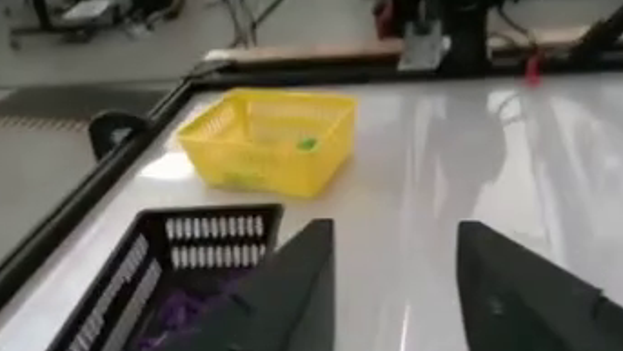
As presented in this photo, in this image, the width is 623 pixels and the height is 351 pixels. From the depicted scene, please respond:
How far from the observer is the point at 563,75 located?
2.244 ft

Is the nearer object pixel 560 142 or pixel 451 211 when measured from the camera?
pixel 451 211

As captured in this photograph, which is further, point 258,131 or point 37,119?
point 37,119

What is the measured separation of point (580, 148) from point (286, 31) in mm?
3246

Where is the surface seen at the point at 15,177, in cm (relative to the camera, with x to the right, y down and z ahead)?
(-127.4, 0.4, 260.9)

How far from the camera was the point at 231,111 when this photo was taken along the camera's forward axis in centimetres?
62.5

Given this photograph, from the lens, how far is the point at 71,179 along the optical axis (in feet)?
8.279

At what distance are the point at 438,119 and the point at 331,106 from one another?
0.127 metres

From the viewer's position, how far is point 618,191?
476mm

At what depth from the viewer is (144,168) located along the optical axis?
63.5 cm

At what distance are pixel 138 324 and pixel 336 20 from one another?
11.302ft

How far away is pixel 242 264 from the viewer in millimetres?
452

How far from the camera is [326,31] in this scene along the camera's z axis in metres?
3.528

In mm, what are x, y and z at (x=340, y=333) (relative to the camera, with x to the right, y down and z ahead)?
(20, 103, 392)

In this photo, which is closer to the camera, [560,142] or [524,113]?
[560,142]

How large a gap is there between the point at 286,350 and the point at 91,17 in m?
4.691

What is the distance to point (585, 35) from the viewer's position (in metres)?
0.674

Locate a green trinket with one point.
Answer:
(304, 144)
